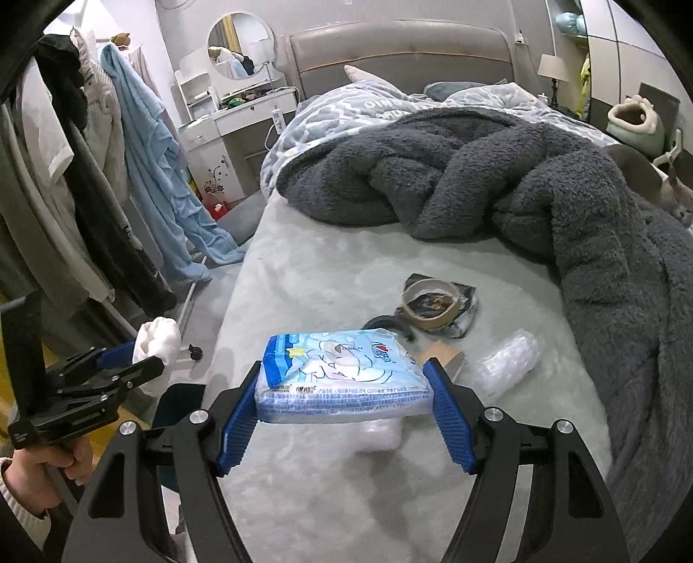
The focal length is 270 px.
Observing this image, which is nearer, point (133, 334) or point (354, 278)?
point (354, 278)

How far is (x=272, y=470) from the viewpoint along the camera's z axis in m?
0.18

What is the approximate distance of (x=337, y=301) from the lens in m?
0.30

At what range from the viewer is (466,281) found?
0.906 ft

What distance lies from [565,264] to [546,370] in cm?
11.1

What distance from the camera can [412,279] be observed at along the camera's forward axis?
27.4 cm

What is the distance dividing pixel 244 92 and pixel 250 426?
179.5 cm

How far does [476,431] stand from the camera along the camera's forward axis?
66 millimetres

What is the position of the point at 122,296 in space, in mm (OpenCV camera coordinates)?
(-782, 17, 687)

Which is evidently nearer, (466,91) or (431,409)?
(431,409)

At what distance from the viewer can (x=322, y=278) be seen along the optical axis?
1.079ft

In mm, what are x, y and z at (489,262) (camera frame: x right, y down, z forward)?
(179, -37, 296)

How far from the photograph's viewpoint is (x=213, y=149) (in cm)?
130.1

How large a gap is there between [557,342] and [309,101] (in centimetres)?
144.6

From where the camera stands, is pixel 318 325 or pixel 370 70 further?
pixel 370 70

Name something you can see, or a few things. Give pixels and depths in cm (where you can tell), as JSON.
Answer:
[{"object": "white dresser", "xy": [234, 125], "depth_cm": 122.3}, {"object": "grey fleece blanket", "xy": [541, 195], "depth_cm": 19.2}, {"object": "blue-and-white tissue pack", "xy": [342, 374], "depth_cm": 10.4}, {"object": "clear plastic bottle", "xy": [504, 361]}, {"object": "cardboard tube", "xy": [442, 357]}, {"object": "rack", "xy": [186, 306], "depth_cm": 98.5}]

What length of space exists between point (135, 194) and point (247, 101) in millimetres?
919

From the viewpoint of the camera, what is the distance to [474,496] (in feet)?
0.14
